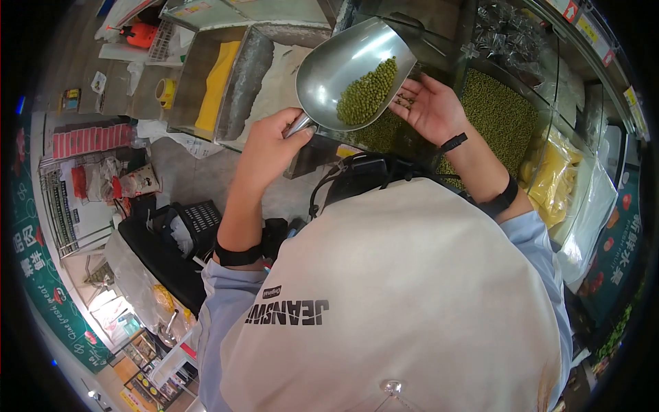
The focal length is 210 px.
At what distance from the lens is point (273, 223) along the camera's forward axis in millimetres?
321

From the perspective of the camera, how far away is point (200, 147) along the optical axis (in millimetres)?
1277

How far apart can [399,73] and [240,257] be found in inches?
13.06

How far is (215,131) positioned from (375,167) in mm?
513

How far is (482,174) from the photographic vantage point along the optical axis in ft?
0.729

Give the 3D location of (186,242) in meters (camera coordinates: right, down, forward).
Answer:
(-1.156, 0.366, 1.354)

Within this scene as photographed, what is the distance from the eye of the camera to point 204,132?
2.471ft

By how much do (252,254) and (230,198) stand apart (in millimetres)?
88

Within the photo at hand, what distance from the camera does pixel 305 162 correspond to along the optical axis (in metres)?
0.591

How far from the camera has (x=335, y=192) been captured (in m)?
0.348

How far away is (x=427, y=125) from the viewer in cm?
25.6

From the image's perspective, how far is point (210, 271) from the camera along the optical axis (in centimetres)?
26.4

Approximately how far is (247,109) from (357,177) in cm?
54.9

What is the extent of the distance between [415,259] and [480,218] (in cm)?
7.1

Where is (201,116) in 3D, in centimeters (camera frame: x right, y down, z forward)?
(-57.3, -34.4, 74.9)

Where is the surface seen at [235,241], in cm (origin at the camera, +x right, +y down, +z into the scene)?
(-12.4, 5.8, 24.7)

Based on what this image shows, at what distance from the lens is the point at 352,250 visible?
15.7 centimetres
